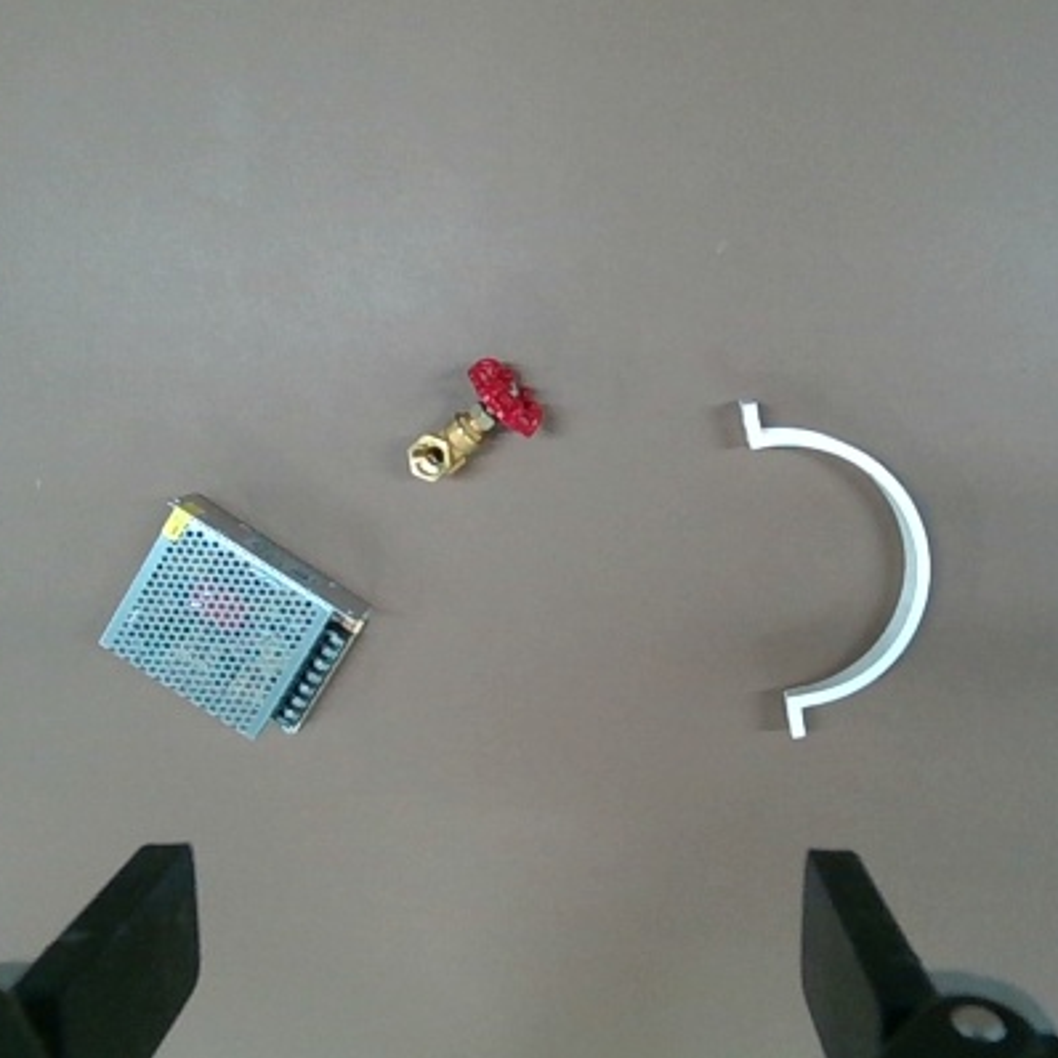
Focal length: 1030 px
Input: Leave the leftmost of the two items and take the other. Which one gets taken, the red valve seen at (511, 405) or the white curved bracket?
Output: the white curved bracket
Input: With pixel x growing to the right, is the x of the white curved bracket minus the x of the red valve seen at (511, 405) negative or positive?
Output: positive
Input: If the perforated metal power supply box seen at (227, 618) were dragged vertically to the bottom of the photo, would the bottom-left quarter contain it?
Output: yes
